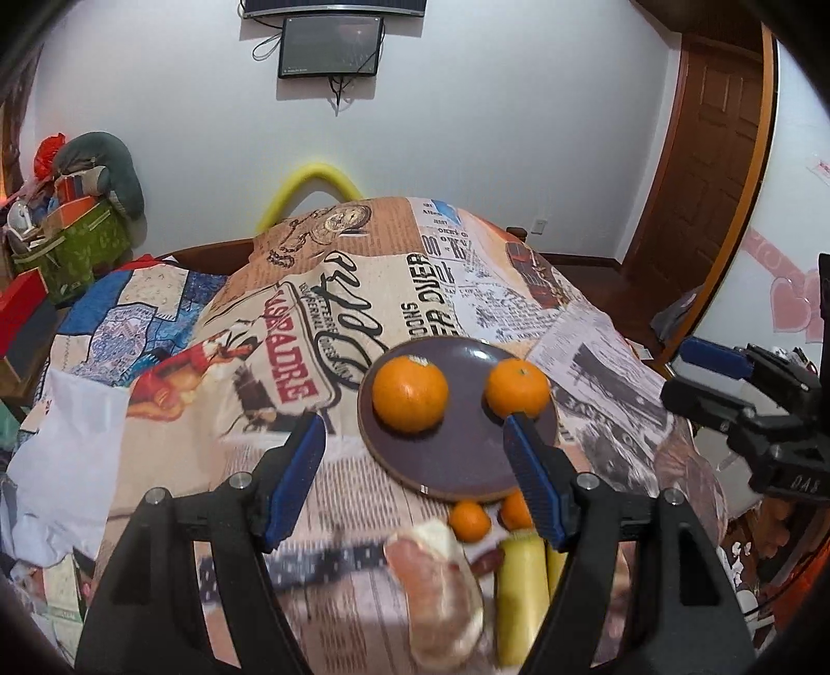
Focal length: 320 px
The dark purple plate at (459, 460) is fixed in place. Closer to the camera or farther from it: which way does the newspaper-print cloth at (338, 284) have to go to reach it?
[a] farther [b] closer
[b] closer
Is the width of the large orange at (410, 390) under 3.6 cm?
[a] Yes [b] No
[b] No
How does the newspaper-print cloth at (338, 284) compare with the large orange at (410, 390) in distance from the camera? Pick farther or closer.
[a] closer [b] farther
[b] farther
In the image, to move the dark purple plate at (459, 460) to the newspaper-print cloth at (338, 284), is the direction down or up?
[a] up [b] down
[a] up
